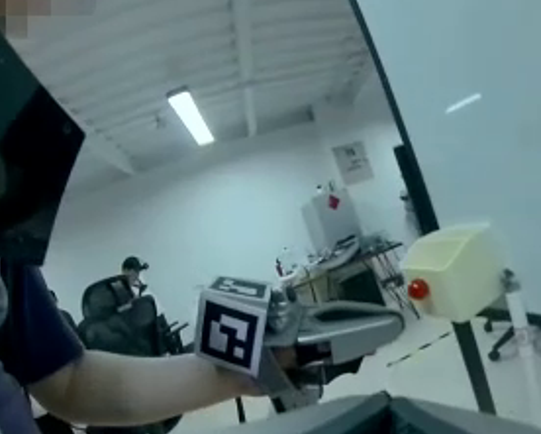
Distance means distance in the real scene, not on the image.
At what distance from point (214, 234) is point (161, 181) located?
1058mm

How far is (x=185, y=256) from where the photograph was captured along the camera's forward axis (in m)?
4.112

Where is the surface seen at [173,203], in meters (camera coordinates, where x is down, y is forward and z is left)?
(-0.188, 4.246, 1.318)

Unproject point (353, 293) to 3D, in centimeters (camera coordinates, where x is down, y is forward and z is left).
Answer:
(85.1, 312.0, -88.2)

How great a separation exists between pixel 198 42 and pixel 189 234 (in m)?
2.407

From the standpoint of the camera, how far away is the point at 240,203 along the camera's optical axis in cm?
420.0

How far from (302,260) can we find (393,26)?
3.016 metres

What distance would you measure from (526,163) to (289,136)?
13.803 feet

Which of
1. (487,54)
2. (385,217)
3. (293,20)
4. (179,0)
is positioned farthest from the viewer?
(385,217)

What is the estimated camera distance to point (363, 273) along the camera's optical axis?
3153 mm

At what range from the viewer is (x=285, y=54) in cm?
295.4

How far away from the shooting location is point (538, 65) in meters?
0.198

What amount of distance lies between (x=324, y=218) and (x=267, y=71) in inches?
71.22

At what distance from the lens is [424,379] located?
1449 mm

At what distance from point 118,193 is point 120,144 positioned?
2.829 ft

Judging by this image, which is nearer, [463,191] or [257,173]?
[463,191]

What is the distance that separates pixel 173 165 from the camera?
4.346 m

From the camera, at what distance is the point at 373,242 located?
2550 millimetres

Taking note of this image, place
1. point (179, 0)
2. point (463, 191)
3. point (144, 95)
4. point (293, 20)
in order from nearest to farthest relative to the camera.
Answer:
1. point (463, 191)
2. point (179, 0)
3. point (293, 20)
4. point (144, 95)

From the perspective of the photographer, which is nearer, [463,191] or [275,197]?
[463,191]

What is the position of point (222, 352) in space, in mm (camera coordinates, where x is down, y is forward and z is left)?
(122, 271, 50)

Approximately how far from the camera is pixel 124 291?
1.662 meters

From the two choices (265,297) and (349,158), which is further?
(349,158)
